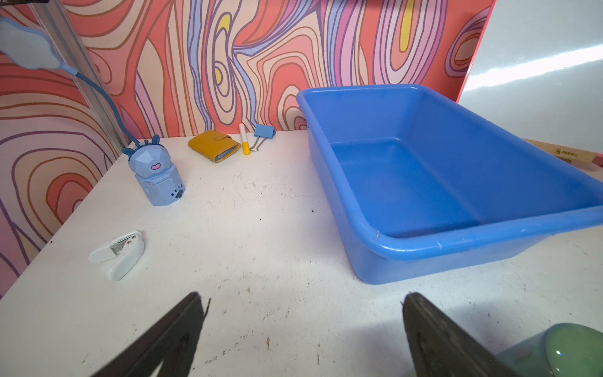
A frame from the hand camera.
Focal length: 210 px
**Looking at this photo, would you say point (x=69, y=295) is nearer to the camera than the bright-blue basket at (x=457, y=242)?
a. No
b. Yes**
a

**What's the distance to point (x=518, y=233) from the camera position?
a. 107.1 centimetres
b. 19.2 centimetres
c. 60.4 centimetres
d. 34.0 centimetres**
b

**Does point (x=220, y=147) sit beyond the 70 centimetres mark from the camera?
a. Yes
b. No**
b

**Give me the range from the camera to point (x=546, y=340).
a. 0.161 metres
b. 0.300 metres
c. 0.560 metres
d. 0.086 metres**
a

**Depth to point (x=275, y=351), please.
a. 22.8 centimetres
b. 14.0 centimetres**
a

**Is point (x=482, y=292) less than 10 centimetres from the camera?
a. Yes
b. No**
b

